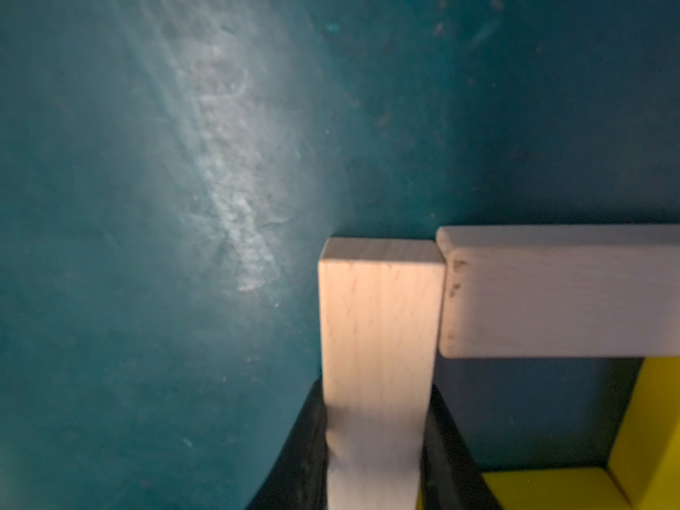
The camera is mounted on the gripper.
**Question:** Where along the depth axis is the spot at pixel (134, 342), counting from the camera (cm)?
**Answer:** 9.9

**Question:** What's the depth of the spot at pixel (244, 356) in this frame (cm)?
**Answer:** 9.8

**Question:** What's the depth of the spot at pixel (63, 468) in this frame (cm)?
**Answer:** 12.4

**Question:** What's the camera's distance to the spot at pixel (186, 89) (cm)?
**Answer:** 7.0

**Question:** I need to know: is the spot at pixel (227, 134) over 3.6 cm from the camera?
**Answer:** Yes.

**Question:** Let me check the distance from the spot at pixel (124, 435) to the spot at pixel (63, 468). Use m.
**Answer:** 0.034

